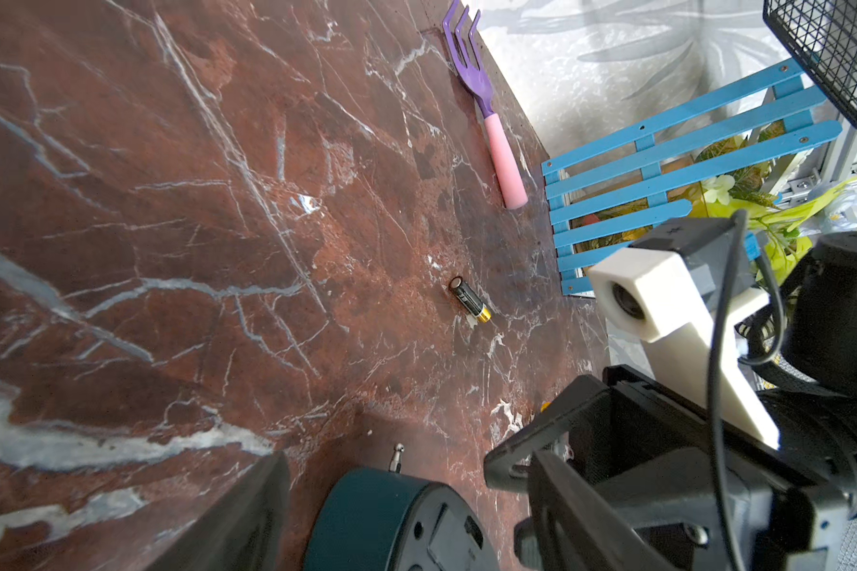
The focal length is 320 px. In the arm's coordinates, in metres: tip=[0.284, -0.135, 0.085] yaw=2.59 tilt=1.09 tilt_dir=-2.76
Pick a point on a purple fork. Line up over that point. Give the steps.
Purple fork: at (471, 70)
Spot straight below the gripper: (276, 447)
Offset right in the image ≈ 0.175 m
Offset up in the image ≈ 0.349 m
Image right, in the arm's axes = (cos(yaw), sin(yaw)) = (cos(2.59), sin(2.59)) = (-0.852, 0.524)
Image up, in the arm's axes = (-sin(yaw), cos(yaw)) = (-0.524, -0.852)
Move = offset right × image right + offset up × image up = 0.175 × (-0.852, 0.524) + 0.349 × (-0.524, -0.852) = (-0.332, -0.206) m
New position = tip + move = (0.284, -0.135) + (-0.332, -0.206) = (-0.048, -0.341) m
Length of the move = √((-0.332)² + (-0.206)²) = 0.391 m
Lined up before moving (within 0.02 m)? 0.391 ≥ 0.02, so no
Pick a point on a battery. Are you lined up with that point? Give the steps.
Battery: at (458, 285)
Spot straight below the gripper: (276, 447)
Offset right in the image ≈ 0.135 m
Offset up in the image ≈ 0.102 m
Image right, in the arm's axes = (cos(yaw), sin(yaw)) = (cos(2.59), sin(2.59)) = (-0.852, 0.524)
Image up, in the arm's axes = (-sin(yaw), cos(yaw)) = (-0.524, -0.852)
Move = offset right × image right + offset up × image up = 0.135 × (-0.852, 0.524) + 0.102 × (-0.524, -0.852) = (-0.168, -0.016) m
New position = tip + move = (0.284, -0.135) + (-0.168, -0.016) = (0.116, -0.151) m
Length of the move = √((-0.168)² + (-0.016)²) = 0.169 m
Lined up (within 0.02 m)? 0.169 ≥ 0.02, so no
